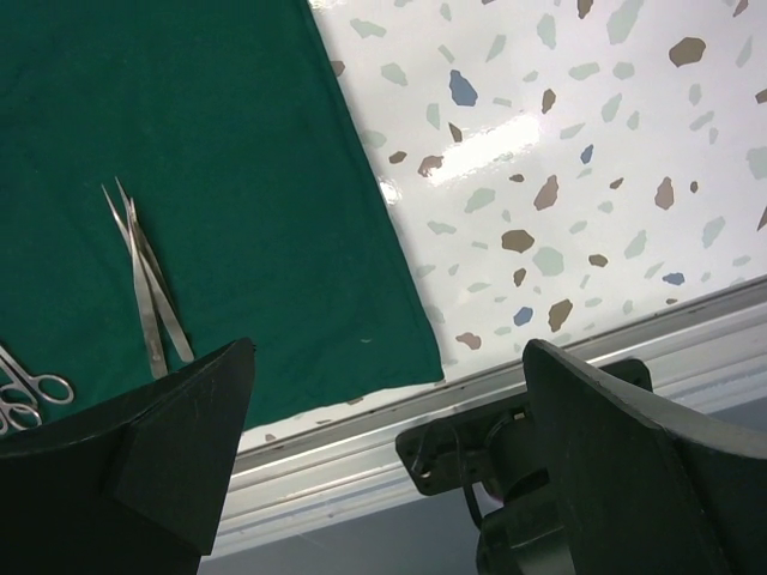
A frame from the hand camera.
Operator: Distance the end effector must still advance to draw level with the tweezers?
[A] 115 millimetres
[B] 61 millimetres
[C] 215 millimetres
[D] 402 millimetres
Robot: A
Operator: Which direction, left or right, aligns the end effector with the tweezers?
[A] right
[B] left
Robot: B
